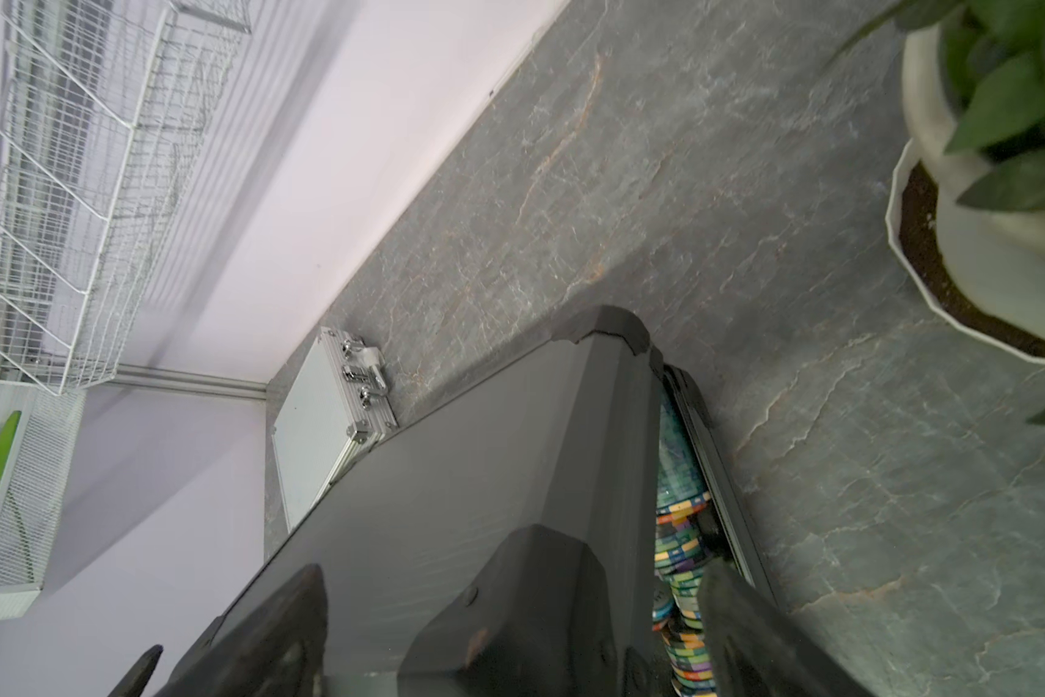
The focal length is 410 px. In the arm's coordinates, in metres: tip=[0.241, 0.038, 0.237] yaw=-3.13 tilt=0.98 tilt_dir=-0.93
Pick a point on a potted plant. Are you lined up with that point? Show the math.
Potted plant: at (973, 113)
Where the gripper would land if it went straight down: (580, 572)
Offset right in the picture ≈ 0.095 m
Offset up in the picture ≈ 0.091 m
Picture right, in the arm's axes = (cos(yaw), sin(yaw)) = (cos(-3.13), sin(-3.13)) = (-1.000, -0.012)
Picture up, in the arm's axes = (-sin(yaw), cos(yaw)) = (0.012, -1.000)
Move = offset right * picture right + offset up * picture up = 0.095 * (-1.000, -0.012) + 0.091 * (0.012, -1.000) = (-0.094, -0.092) m
Target = tip + move = (0.241, 0.038) + (-0.094, -0.092) = (0.147, -0.054) m
Length of the move = sqrt((-0.094)^2 + (-0.092)^2) = 0.132 m
Lined up (within 0.02 m)? 0.132 >= 0.02, so no
